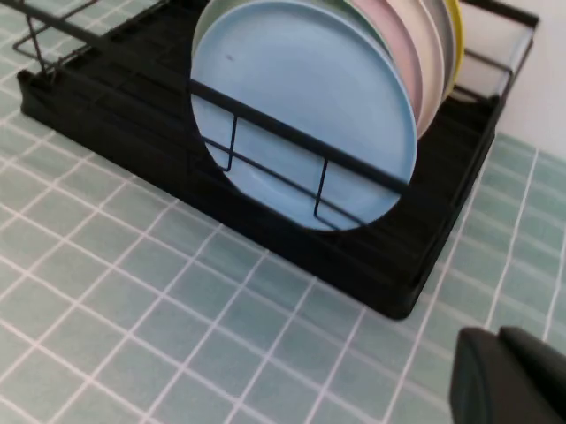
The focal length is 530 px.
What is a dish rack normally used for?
Holding and drying dishes

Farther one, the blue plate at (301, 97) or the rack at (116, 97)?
The rack

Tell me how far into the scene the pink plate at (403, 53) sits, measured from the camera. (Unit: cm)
37.4 cm

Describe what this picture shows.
Several pastel-coloured plates stand upright in a black rack on a pale green tiled surface, with a dark object at the lower right edge.

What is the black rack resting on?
The black rack is resting on a tiled surface.

